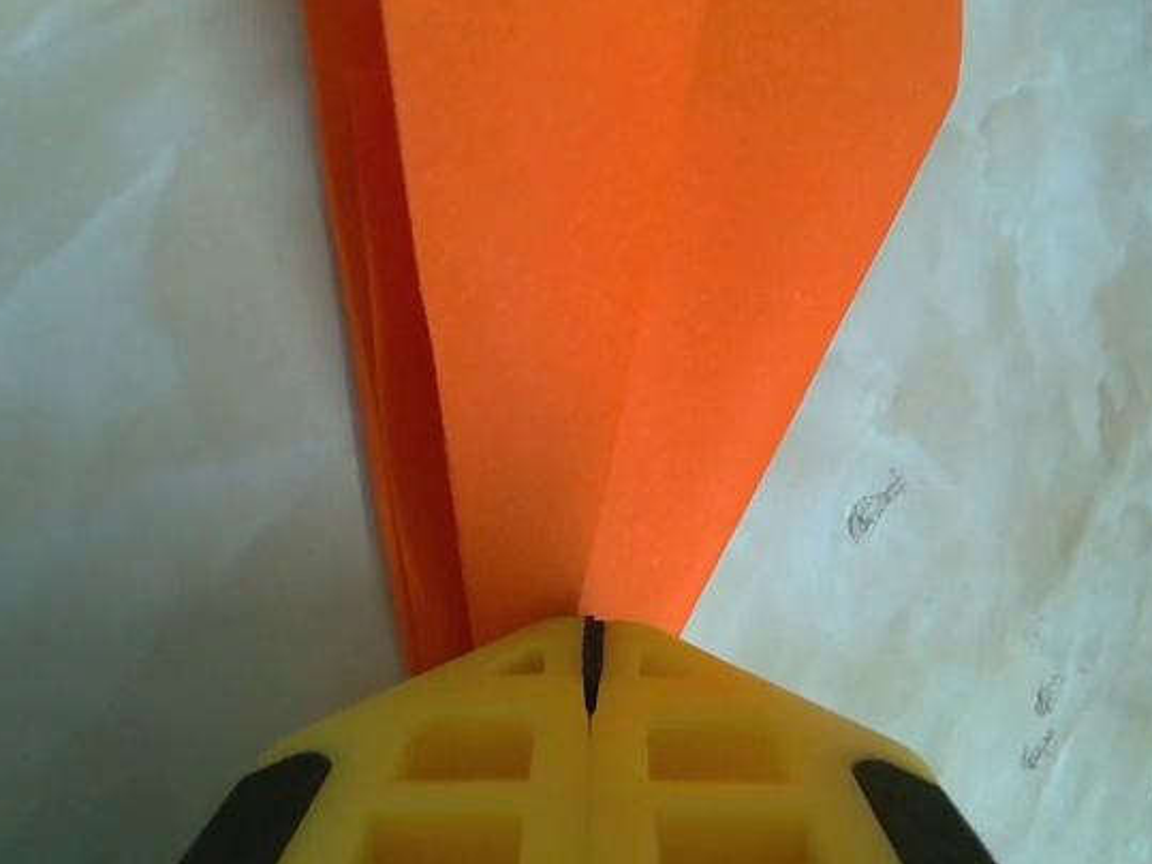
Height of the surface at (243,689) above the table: 0 mm
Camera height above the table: 77 mm
